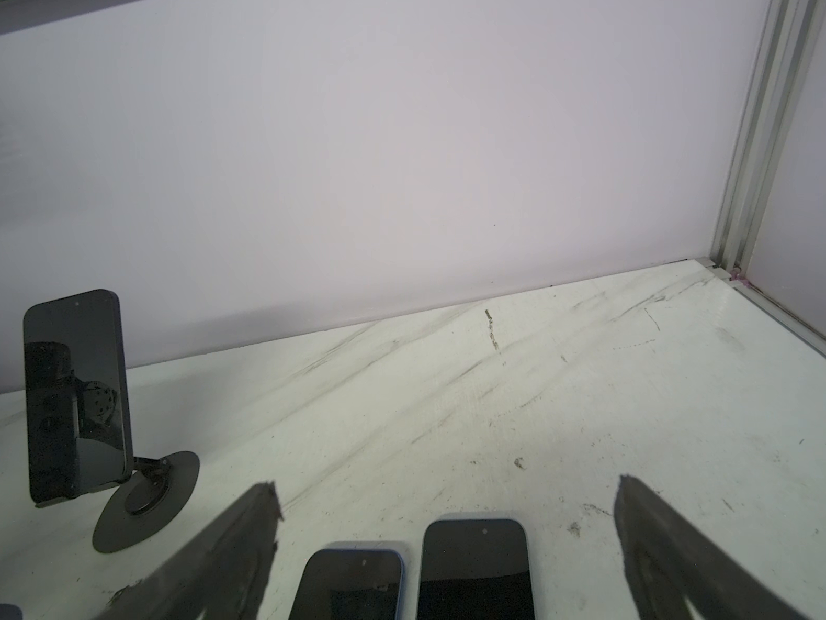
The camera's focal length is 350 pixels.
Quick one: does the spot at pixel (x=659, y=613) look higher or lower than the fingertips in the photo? Lower.
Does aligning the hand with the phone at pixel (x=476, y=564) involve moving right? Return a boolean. True
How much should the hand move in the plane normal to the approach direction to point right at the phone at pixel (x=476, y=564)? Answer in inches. Right 1.0in, then down 6.2in.
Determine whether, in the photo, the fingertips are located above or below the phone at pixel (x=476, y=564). Above.
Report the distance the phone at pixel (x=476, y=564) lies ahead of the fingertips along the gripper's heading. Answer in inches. 2.7in.
